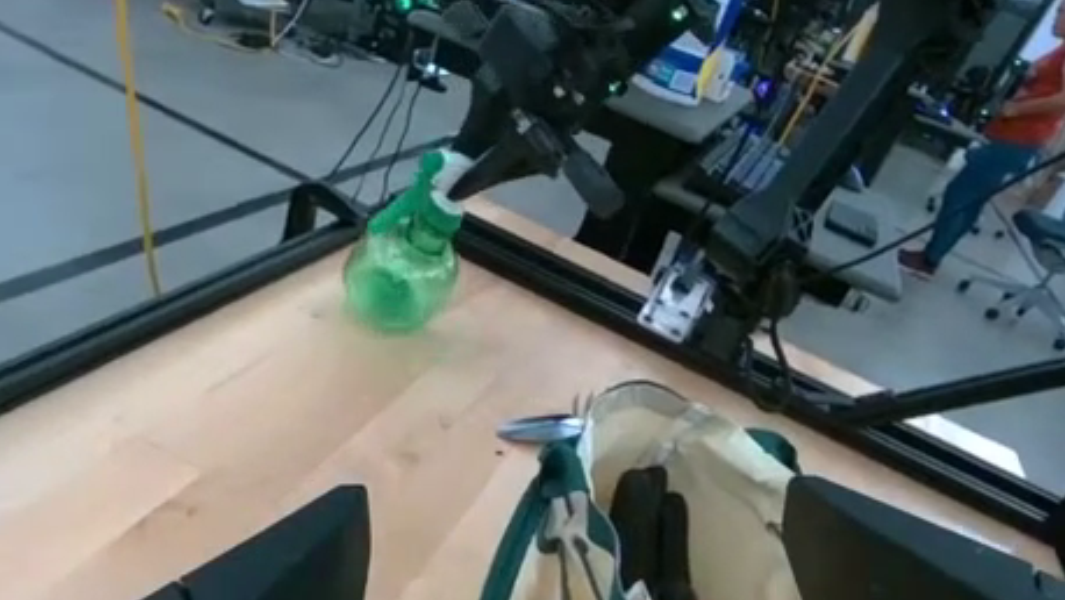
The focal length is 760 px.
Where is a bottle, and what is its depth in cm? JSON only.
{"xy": [401, 261], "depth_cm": 58.9}
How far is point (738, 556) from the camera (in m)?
0.38
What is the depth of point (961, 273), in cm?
450.4
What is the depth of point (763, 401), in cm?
73.0
